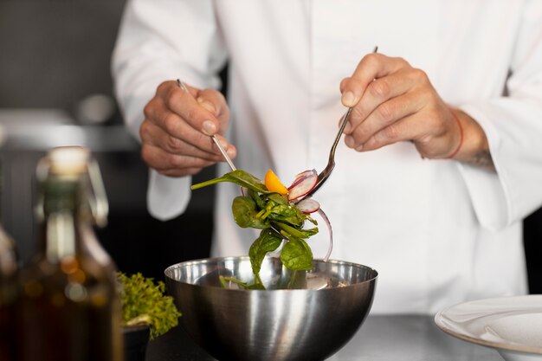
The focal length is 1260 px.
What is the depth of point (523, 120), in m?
1.572
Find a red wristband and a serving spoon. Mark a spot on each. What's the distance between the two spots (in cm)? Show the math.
Red wristband: at (460, 136), depth ≈ 151.1 cm
Serving spoon: at (331, 155), depth ≈ 135.0 cm
Offset in the image plane ≈ 16.4 cm
Depth offset = 151.1 − 135.0 = 16.1 cm
Straight-line distance = √(offset in the image plane² + depth offset²) = √(16.4² + 16.1²) = 23.0 cm
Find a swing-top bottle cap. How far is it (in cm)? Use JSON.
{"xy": [68, 160], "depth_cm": 89.4}
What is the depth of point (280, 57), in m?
1.683
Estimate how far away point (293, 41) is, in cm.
166.3
